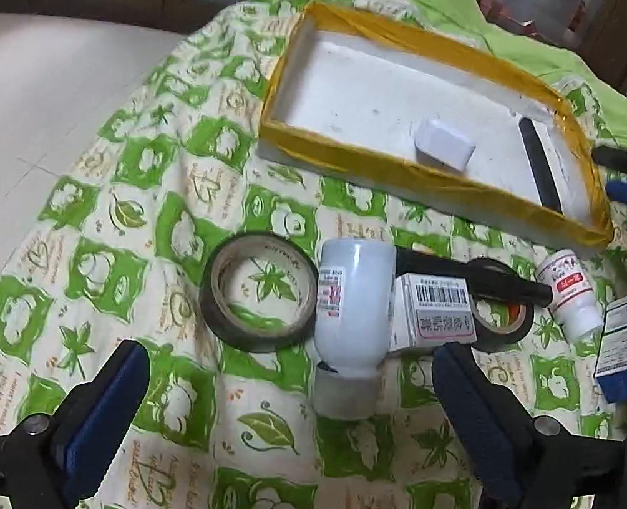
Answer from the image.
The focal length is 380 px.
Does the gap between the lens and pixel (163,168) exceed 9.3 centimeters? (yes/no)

Yes.

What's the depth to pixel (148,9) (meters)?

Approx. 1.15 meters.

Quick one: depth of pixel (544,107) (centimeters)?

Approx. 34 centimeters.

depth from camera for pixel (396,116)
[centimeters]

Approx. 30 centimeters.

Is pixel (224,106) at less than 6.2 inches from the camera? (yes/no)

No.

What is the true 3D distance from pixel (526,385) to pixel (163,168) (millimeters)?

Approx. 249 millimeters.

